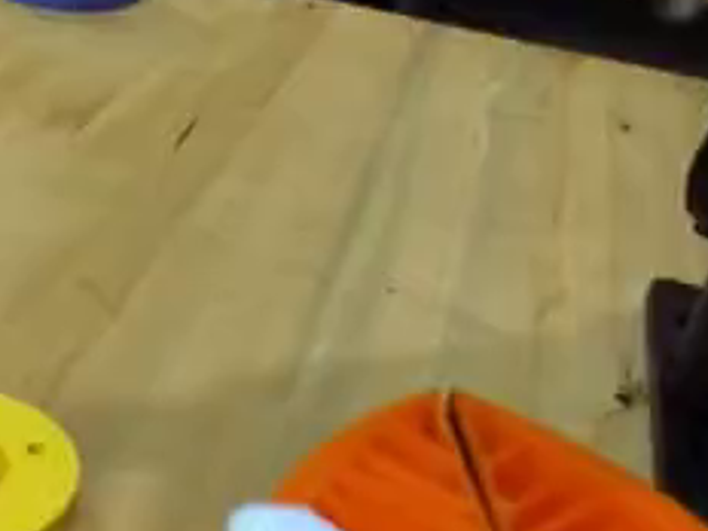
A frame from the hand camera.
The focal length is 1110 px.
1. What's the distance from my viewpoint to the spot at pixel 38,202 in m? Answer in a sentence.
The depth is 0.58m.
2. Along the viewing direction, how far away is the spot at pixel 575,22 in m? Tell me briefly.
Estimated at 1.90m.
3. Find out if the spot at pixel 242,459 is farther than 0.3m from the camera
Yes.
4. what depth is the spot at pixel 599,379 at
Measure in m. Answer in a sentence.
Its depth is about 0.54m.
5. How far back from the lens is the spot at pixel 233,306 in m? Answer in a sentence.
It's about 0.53m away.
